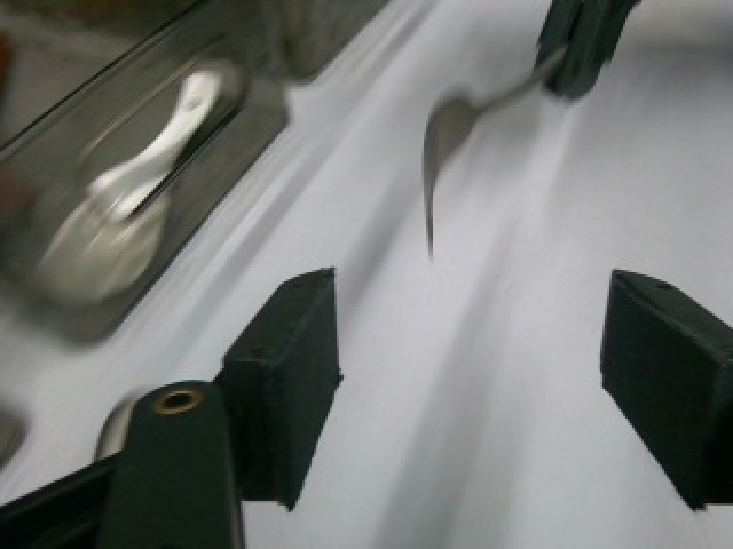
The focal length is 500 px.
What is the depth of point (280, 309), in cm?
8.4
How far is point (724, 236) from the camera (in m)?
0.226
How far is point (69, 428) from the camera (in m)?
0.161
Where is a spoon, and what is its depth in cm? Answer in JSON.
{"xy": [106, 241], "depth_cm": 16.5}
